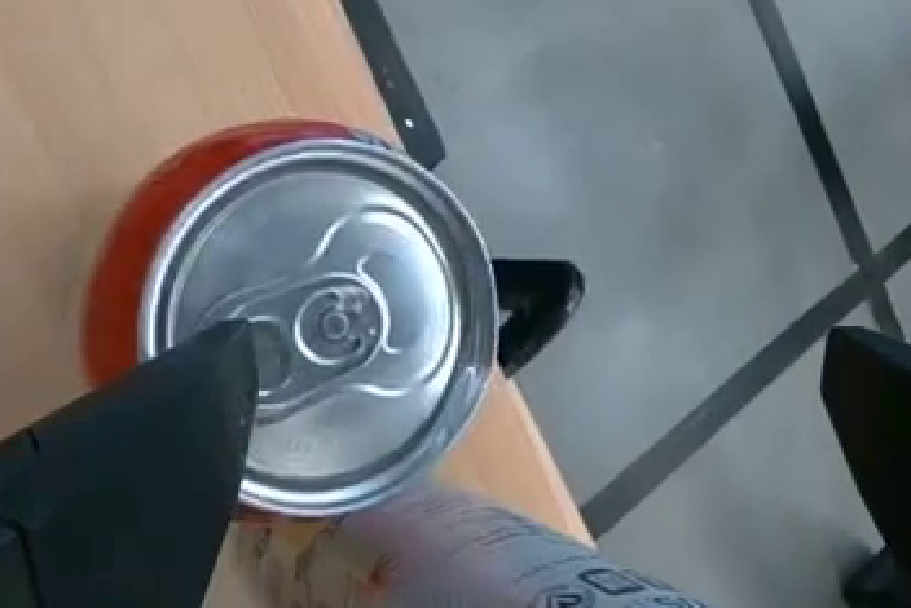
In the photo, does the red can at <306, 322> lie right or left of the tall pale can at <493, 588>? left
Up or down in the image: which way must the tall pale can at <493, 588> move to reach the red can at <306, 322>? up
